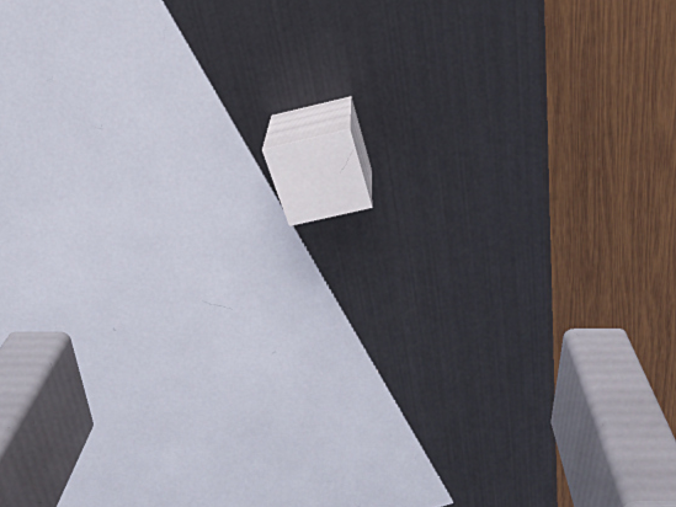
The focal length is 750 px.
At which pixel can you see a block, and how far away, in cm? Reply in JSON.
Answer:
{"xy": [319, 161], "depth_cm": 17.2}

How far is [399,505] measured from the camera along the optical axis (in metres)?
0.263

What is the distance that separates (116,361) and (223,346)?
3.3 cm

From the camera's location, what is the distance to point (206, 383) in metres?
0.235

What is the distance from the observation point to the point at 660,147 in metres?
0.882

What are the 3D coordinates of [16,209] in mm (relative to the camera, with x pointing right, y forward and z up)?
(-85, 204, 12)

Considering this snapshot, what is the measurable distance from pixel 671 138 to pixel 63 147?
833 mm

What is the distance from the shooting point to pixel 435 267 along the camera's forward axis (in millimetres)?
211

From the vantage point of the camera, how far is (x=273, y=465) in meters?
0.254

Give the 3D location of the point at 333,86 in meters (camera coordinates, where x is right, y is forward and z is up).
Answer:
(-0.001, 0.184, 0.041)

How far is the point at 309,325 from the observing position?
22.2 cm

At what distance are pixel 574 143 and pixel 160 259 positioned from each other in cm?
76.0

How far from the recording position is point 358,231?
0.674 ft

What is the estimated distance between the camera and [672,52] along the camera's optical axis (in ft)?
2.692
